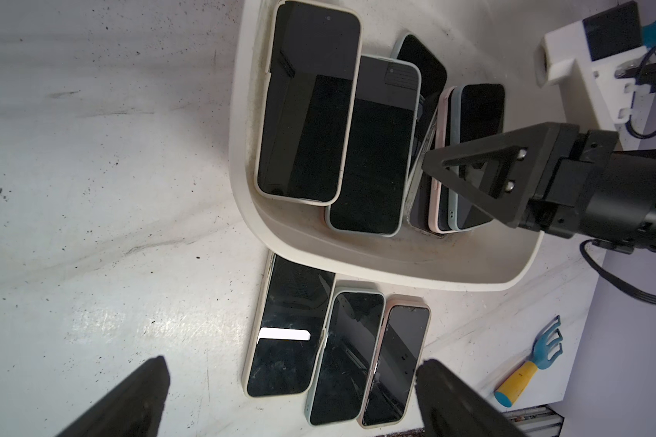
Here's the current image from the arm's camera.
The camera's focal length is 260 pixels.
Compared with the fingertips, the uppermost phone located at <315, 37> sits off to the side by 1.6 centimetres right.
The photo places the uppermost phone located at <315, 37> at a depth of 20.6 centimetres.
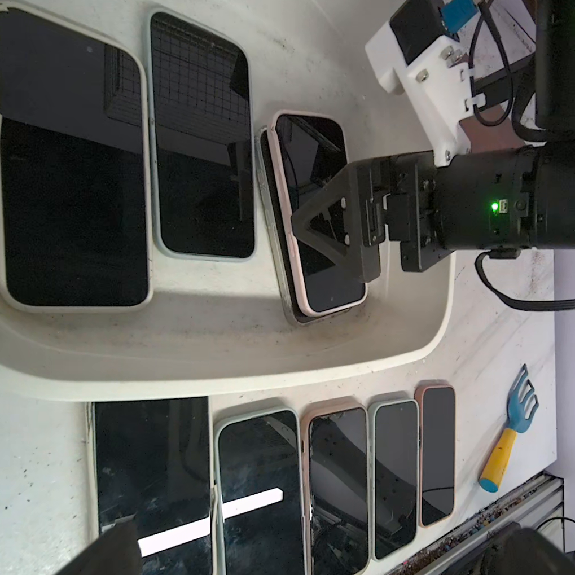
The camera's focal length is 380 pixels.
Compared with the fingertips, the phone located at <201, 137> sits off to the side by 8.9 centimetres left.
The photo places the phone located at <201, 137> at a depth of 27.1 centimetres.
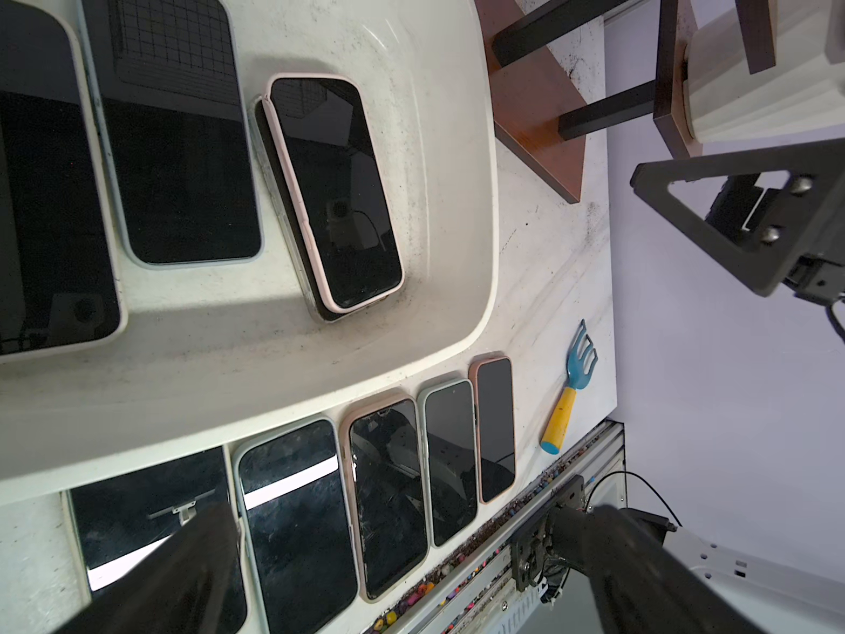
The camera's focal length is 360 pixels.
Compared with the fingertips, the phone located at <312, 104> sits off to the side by 7.3 centimetres left.
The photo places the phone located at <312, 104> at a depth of 26.2 centimetres.
